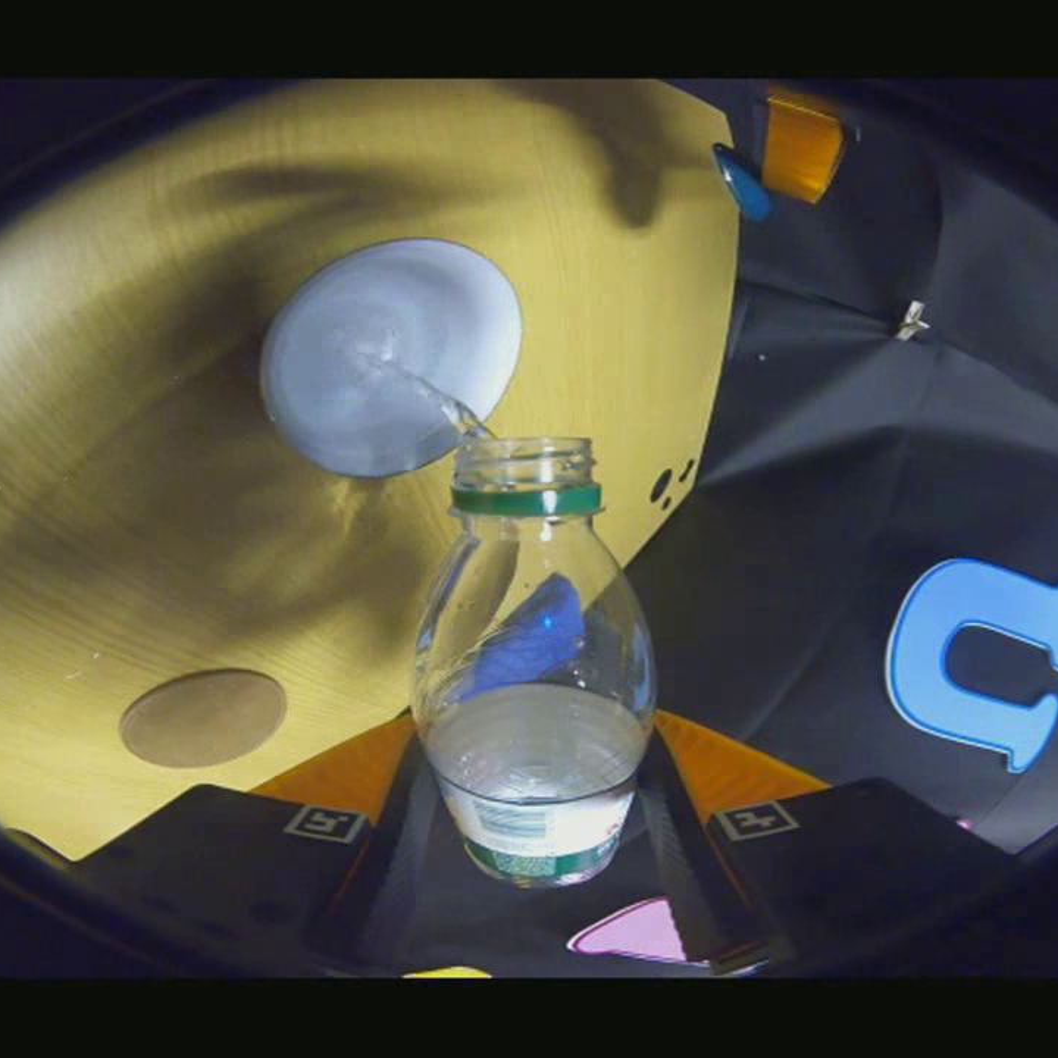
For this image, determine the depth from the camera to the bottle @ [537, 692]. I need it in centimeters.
Around 10 centimeters.

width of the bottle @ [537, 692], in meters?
Around 0.05 meters.

